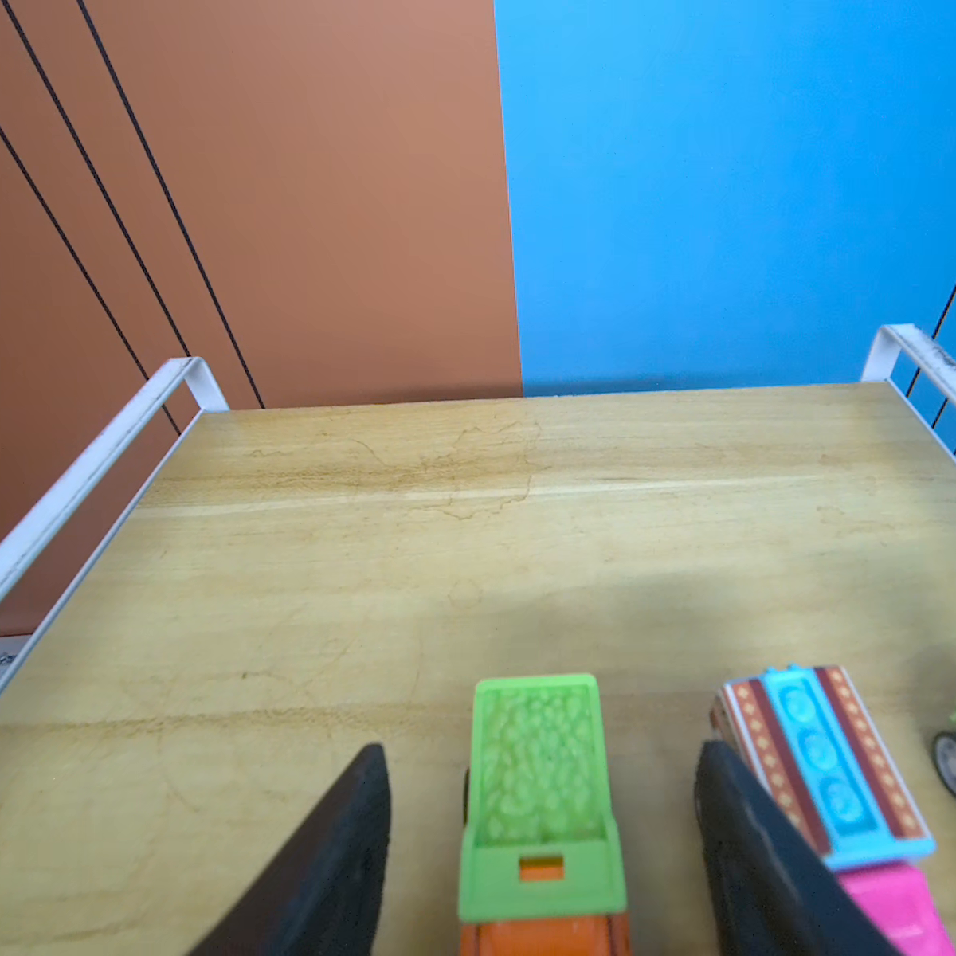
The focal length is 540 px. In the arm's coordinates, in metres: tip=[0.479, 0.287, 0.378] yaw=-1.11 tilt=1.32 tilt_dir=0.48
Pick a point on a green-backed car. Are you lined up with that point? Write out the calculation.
Green-backed car: at (538, 827)
Spot straight below the gripper: (537, 772)
Error right in the picture: about 0.000 m
Error up in the picture: about -0.008 m
Picture right, in the arm's axes = (cos(yaw), sin(yaw)) = (cos(-1.11), sin(-1.11)) = (0.445, -0.896)
Picture up, in the arm's axes = (-sin(yaw), cos(yaw)) = (0.896, 0.445)
Move = error right * picture right + error up * picture up = 0.000 * (0.445, -0.896) + (-0.008) * (0.896, 0.445) = (-0.007, -0.004) m
Goal = tip + move = (0.479, 0.287) + (-0.007, -0.004) = (0.472, 0.283) m
Distance to move = sqrt((-0.007)^2 + (-0.004)^2) = 0.008 m
Lined up (within 0.02 m)? 0.008 < 0.02, so yes
